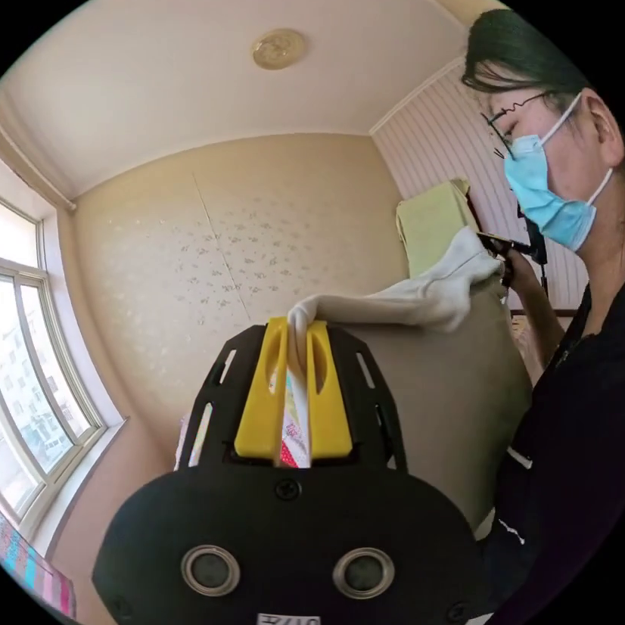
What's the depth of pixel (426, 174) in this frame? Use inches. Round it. 82 in.
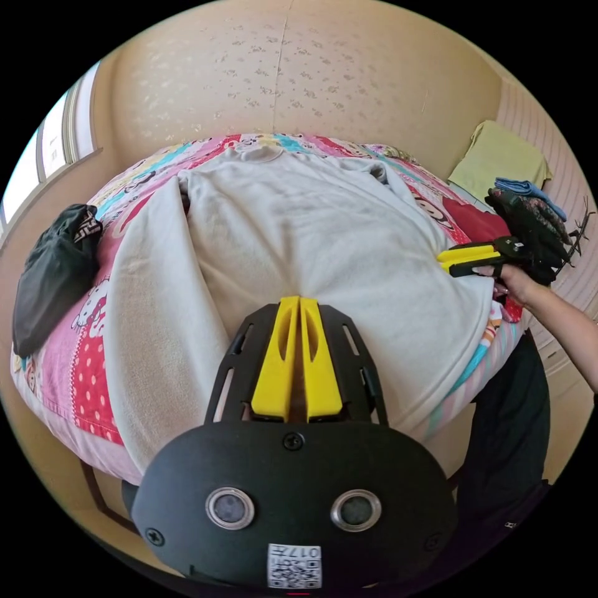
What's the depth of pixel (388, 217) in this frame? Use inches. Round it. 10 in.
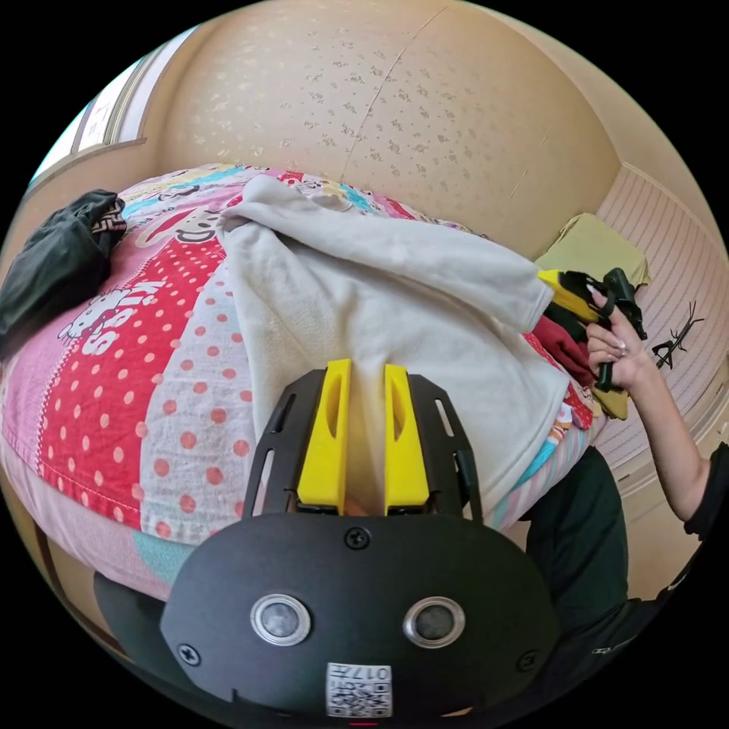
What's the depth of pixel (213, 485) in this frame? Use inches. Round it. 3 in.
